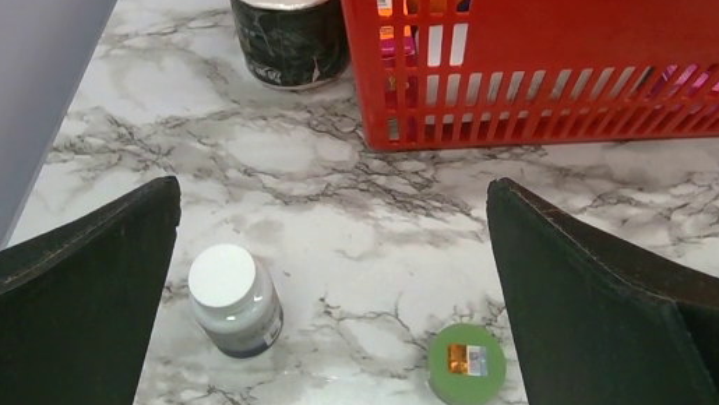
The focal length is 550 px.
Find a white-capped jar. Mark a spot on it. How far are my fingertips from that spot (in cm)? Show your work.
Where the fingertips would meet: at (332, 191), depth ≈ 14.9 cm
White-capped jar: at (235, 303), depth ≈ 30.2 cm
Ahead = object depth - fingertip depth = 30.2 - 14.9 = 15.3 cm
Right of the fingertips ≈ -6.0 cm
Down from the fingertips ≈ 8.1 cm
Distance = √(ahead² + right² + down²) = √(15.3² + (-6.0)² + 8.1²) = 18.3 cm
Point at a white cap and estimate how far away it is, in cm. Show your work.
Pixel: (222, 270)
Edge pixels: (189, 277), (254, 277)
Size in pixels = 254 - 189 = 65 px
Actual size ≈ 3.8 cm
Depth = focal length · actual size / size in pixels = 550 · 3.8 / 65 = 32.2 cm
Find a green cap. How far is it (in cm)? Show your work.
Pixel: (468, 363)
Edge pixels: (429, 367), (506, 367)
Size in pixels = 506 - 429 = 77 px
Actual size ≈ 4.9 cm
Depth = focal length · actual size / size in pixels = 550 · 4.9 / 77 = 35.0 cm
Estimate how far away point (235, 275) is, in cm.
31.0
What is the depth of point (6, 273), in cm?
8.5
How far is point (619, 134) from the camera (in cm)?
45.1
